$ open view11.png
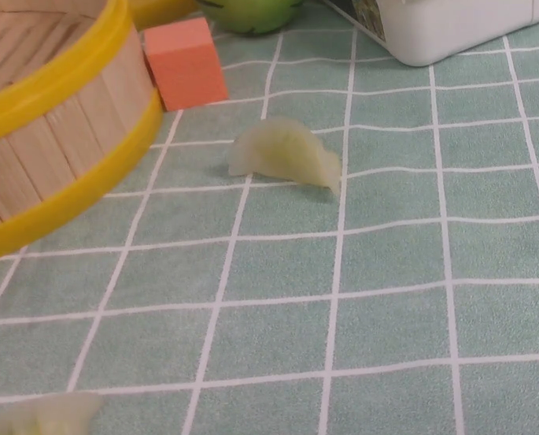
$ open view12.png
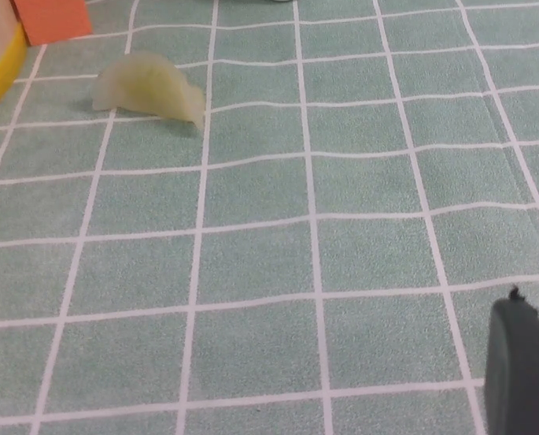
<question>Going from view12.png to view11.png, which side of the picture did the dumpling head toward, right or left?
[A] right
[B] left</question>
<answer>A</answer>
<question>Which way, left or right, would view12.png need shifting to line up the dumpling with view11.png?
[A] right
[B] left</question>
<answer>A</answer>
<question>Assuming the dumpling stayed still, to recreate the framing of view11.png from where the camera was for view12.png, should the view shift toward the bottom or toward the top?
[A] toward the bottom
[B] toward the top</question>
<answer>B</answer>
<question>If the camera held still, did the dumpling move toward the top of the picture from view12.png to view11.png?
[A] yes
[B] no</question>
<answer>B</answer>
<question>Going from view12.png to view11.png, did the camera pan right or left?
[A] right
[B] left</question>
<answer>B</answer>
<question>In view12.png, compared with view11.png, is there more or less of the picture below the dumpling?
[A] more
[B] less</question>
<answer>A</answer>
